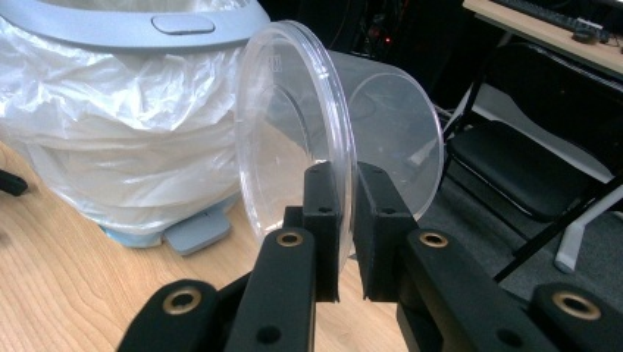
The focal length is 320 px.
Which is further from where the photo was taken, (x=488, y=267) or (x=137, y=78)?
(x=488, y=267)

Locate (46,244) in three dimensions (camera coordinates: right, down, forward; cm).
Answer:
(-28.2, 7.3, 33.7)

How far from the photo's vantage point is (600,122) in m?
0.677

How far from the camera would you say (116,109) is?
19.8 cm

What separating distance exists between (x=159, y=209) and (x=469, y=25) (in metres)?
1.471

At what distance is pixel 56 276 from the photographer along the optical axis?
31.7 cm

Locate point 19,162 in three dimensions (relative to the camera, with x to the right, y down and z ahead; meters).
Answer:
(-0.371, -0.017, 0.404)

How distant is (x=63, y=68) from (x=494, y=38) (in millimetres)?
1715

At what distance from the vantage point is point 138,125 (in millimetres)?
202

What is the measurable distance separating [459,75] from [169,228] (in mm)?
1757

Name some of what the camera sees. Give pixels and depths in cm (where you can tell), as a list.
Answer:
- container (381,125)
- plastic bag (110,147): 22.8 cm

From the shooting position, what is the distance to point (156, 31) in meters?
0.202

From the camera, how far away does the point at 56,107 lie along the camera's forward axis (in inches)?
7.72

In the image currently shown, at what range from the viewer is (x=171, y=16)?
215 mm

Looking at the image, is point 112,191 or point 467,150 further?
point 467,150

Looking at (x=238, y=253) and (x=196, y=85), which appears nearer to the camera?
(x=196, y=85)

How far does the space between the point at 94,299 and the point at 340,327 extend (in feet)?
0.813

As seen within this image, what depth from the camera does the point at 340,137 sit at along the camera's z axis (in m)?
0.096
